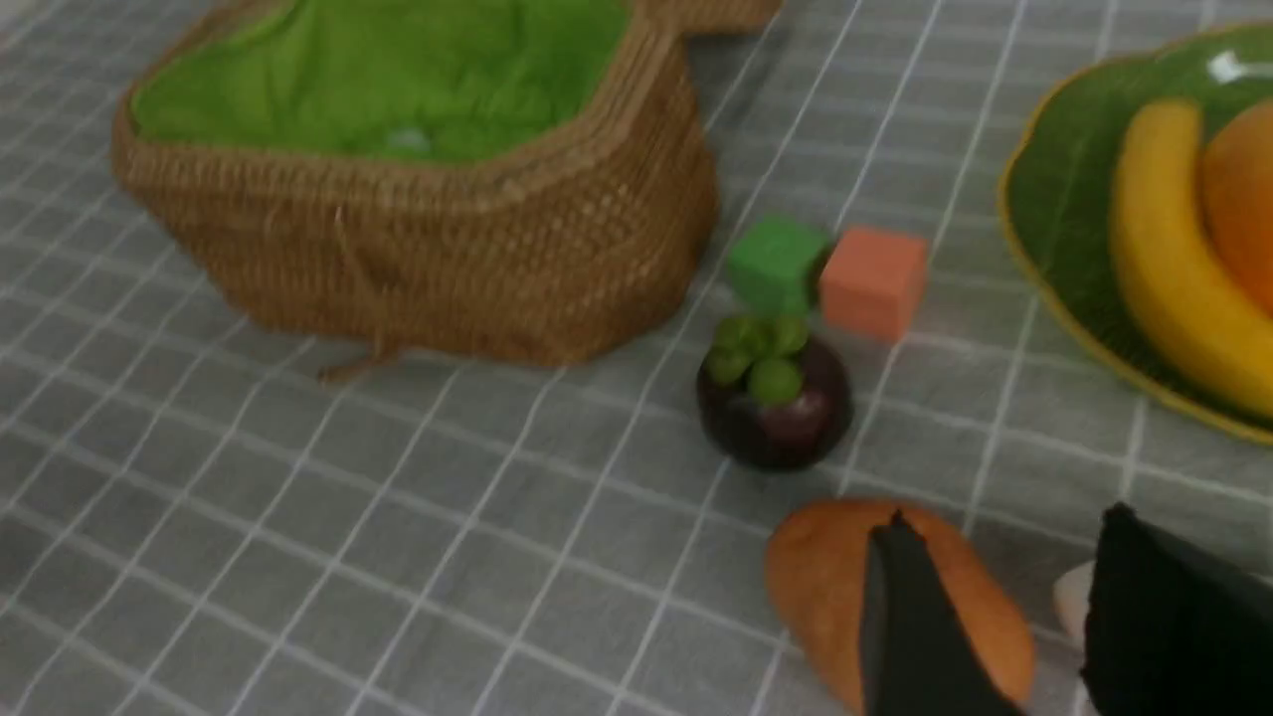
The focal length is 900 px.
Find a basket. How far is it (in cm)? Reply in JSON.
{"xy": [514, 257], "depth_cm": 36.3}
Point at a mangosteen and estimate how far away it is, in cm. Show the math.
Position in the image: (776, 396)
Opposite edges: (696, 393), (850, 393)
Apparent size = 850 − 696 = 154 px
Physical size ≈ 6.4 cm
Depth = focal length × physical size ÷ apparent size = 900 × 6.4 ÷ 154 = 37.4 cm
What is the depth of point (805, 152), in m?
0.525
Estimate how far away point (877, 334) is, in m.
0.422
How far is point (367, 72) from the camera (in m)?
0.502
